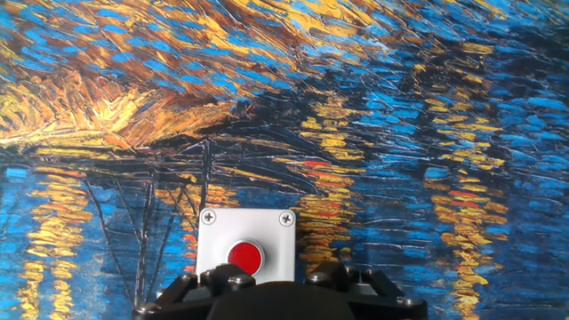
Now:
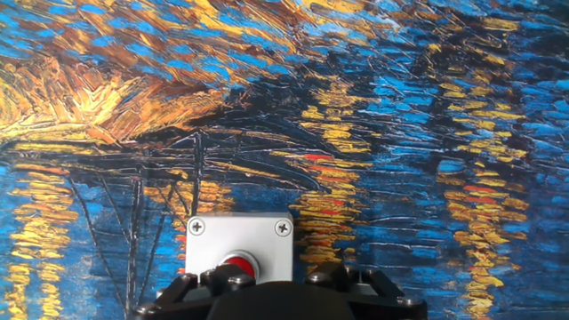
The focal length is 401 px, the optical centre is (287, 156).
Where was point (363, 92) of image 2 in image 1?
[356, 106]
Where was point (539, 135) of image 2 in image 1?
[515, 146]
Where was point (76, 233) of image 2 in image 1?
[90, 232]
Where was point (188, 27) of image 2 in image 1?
[200, 46]
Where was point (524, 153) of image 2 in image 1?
[502, 161]
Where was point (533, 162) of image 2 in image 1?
[511, 170]
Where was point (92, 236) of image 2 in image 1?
[104, 236]
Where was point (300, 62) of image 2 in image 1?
[300, 79]
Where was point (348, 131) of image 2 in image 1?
[343, 140]
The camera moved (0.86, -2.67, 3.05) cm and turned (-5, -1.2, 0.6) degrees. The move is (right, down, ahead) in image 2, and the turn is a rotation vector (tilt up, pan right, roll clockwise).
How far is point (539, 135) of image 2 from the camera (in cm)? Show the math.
Match in image 1: (515, 146)
Lens distortion: small
Without the rotation = (515, 146) rotated by (5, 1.2, -0.6) degrees = (527, 108)
Parallax in y = 108 − 135 = -27 px
Pixels from centre = 108 − 156 = -48 px
Depth = (focal length × move down − pixels from centre × move ahead) ÷ parallax = (401 × (-2.67) − (-48) × 3.05) ÷ (-27) = (-1070.67 − (-146.4)) ÷ (-27) = -924.27 ÷ (-27) = 34.2 cm
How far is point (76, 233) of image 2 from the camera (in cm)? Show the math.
Match in image 1: (90, 232)
Lens distortion: small
Without the rotation = (90, 232) rotated by (5, 1.2, -0.6) degrees = (103, 198)
Parallax in y = 198 − 233 = -35 px
Pixels from centre = 198 − 156 = 42 px
Depth = (focal length × move down − pixels from centre × move ahead) ÷ parallax = (401 × (-2.67) − 42 × 3.05) ÷ (-35) = (-1070.67 − 128.1) ÷ (-35) = -1198.77 ÷ (-35) = 34.3 cm
